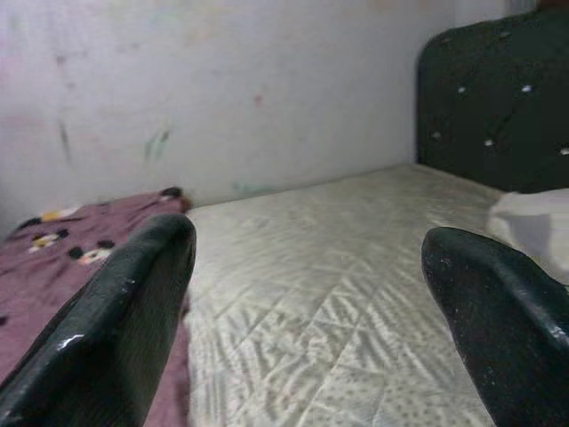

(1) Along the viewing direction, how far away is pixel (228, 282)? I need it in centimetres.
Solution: 92.4 cm
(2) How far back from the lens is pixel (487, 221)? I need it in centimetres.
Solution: 107.8 cm
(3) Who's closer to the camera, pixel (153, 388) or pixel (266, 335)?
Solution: pixel (153, 388)
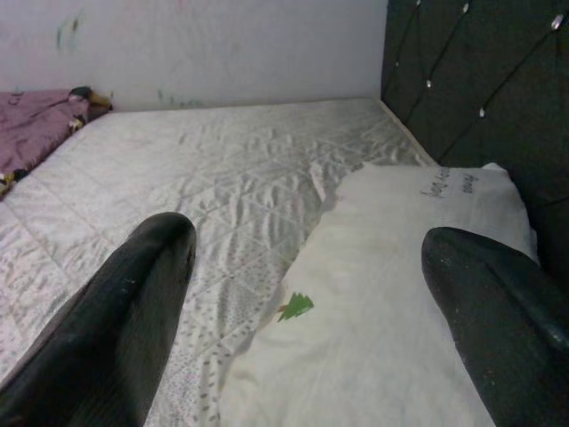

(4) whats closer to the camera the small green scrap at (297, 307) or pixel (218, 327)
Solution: the small green scrap at (297, 307)
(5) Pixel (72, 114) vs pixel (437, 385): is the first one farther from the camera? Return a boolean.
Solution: true
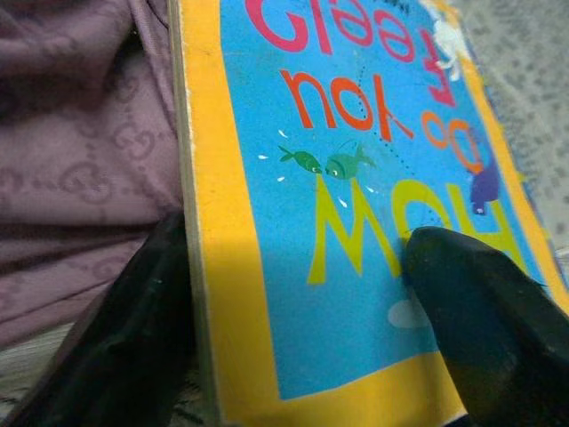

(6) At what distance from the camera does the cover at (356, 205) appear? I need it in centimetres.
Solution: 10.1 cm
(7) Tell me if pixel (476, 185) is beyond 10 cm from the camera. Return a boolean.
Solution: true
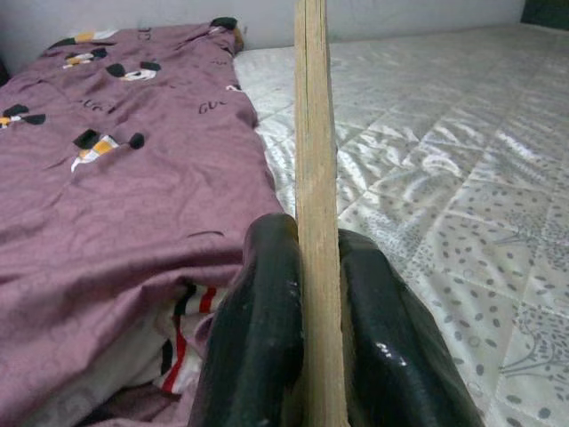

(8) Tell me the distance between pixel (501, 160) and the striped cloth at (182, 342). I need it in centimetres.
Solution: 48.6 cm
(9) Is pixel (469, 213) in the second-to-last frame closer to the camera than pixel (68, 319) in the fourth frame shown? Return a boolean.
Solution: true
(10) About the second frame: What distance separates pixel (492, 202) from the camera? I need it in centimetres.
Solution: 52.2 cm
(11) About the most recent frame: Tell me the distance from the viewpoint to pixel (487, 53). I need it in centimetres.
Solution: 104.2 cm
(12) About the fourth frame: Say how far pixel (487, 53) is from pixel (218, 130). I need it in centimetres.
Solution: 89.2 cm
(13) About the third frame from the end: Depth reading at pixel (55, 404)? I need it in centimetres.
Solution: 5.1 cm
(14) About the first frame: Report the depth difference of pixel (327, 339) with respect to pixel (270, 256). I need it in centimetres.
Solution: -33.3 cm
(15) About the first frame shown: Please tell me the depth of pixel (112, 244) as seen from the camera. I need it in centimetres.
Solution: 114.6 cm
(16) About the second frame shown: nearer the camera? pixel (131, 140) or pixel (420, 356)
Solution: pixel (420, 356)
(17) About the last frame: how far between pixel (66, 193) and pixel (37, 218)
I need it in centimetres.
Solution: 5.3 cm
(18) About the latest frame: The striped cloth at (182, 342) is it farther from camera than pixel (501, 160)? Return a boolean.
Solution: false
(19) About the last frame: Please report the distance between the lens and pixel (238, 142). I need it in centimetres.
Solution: 55.2 cm
